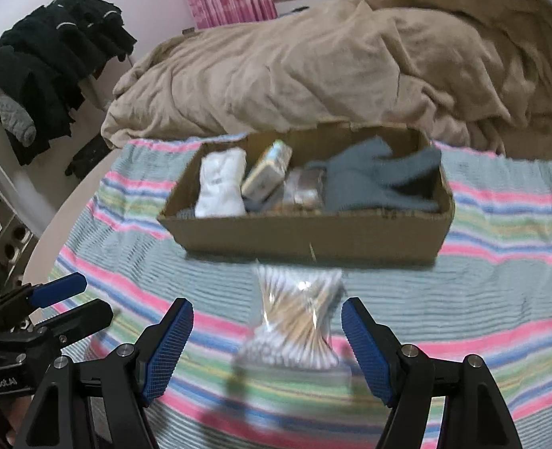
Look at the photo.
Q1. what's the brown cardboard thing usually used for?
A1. holding or carrying things

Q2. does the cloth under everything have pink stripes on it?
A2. yes, there are pink stripes running across it.

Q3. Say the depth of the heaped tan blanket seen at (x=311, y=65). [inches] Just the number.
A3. 11.9

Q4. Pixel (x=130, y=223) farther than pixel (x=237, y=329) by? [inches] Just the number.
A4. 6.2

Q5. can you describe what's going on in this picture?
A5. a black gripper with blue-grey finger pads is reaching over a striped cloth, with a clear plastic-looking item between its fingers. behind that is an open cardboard box with a few things inside, and a bunched-up tan blanket lies further back. some dark clothing is piled off to the left.

